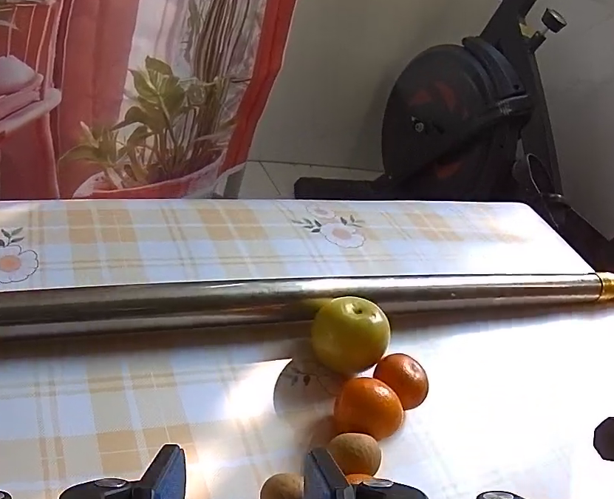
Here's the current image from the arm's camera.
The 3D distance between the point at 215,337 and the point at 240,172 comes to 86.7 cm.
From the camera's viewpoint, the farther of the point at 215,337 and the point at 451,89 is the point at 451,89.
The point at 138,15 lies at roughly 68.4 cm from the camera.
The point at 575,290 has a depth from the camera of 49.2 cm.
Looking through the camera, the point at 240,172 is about 116.5 cm away.
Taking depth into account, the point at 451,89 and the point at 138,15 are 83.4 cm apart.
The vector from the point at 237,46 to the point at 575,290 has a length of 66.3 cm.
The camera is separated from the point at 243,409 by 29.3 cm.
